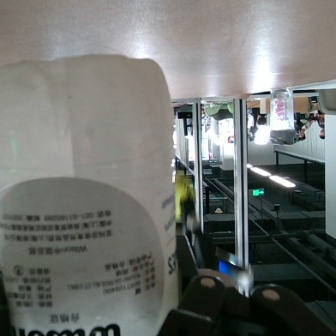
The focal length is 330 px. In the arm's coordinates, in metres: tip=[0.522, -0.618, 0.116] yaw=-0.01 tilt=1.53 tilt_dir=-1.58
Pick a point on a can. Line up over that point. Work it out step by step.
Can: at (79, 193)
Spot straight below the gripper: (88, 4)
Gap right in the picture ≈ -0.002 m
Gap up in the picture ≈ 0.062 m, after correcting for the viewing angle (in raw pixels, the point is below the landing spot)
Picture right, in the arm's axes = (cos(yaw), sin(yaw)) = (cos(-0.01), sin(-0.01)) = (1.000, -0.010)
Picture up, in the arm's axes = (-sin(yaw), cos(yaw)) = (0.010, 1.000)
Move = gap right × picture right + gap up × picture up = -0.002 × (1.000, -0.010) + 0.062 × (0.010, 1.000) = (-0.001, 0.062) m
New position = tip + move = (0.522, -0.618) + (-0.001, 0.062) = (0.521, -0.556) m
Length of the move = √((-0.001)² + 0.062²) = 0.062 m
Lined up before the move (within 0.02 m)? 0.062 ≥ 0.02, so no
